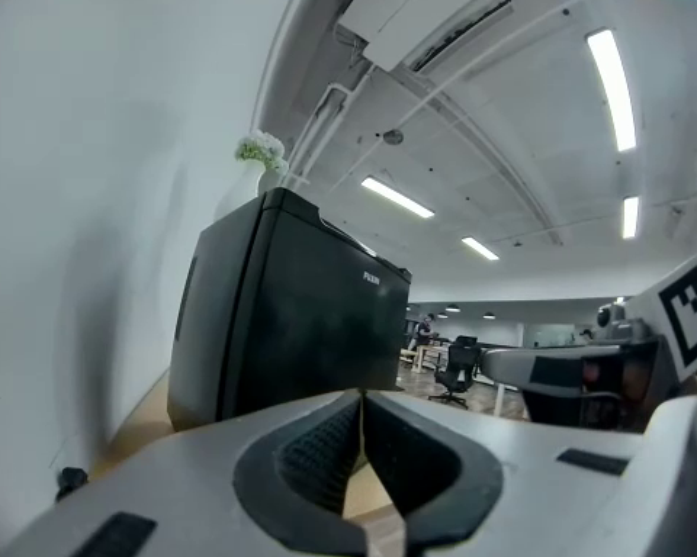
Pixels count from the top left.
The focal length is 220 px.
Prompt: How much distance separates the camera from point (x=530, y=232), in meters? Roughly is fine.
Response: Roughly 3.81 m.

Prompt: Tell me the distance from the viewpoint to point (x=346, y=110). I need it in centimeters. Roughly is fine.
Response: Roughly 174 cm from the viewpoint.

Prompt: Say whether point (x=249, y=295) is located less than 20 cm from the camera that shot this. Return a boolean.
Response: False

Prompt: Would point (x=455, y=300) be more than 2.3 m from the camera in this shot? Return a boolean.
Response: True

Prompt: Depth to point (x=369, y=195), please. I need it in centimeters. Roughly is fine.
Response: Roughly 418 cm from the viewpoint.

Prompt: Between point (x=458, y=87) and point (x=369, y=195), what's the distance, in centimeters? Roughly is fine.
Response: That's roughly 261 cm.

